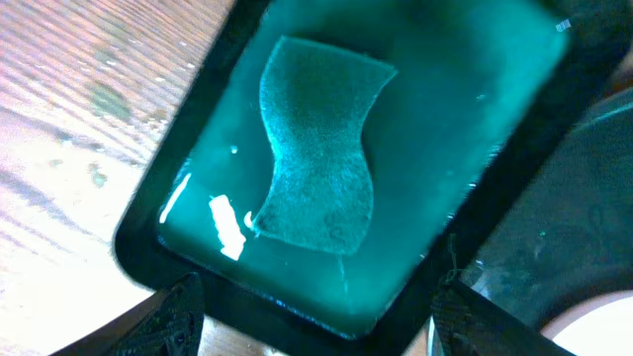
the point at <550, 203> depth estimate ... 22 cm
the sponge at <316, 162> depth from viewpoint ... 19 cm
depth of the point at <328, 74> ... 18 cm
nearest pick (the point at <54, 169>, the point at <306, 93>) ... the point at <306, 93>
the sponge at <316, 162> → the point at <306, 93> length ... 4 cm
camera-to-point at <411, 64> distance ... 20 cm
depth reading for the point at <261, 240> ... 22 cm
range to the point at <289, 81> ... 18 cm
